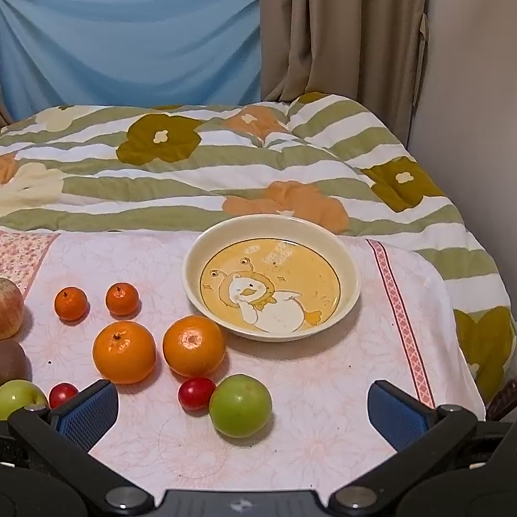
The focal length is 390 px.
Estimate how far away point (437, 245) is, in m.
0.731
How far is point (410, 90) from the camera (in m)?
1.264
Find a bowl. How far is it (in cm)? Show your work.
Position in the image: (270, 277)
Endpoints: (182, 278), (360, 278)
Size in pixels = 360 − 182 = 178 px
Real size ≈ 19.4 cm
Distance from the camera = focal length × real size / size in pixels = 390 × 19.4 / 178 = 42.5 cm
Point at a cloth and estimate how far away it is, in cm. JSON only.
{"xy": [337, 31], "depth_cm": 107.4}
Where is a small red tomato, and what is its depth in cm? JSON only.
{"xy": [194, 393], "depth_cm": 32.9}
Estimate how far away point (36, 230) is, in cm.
86.1
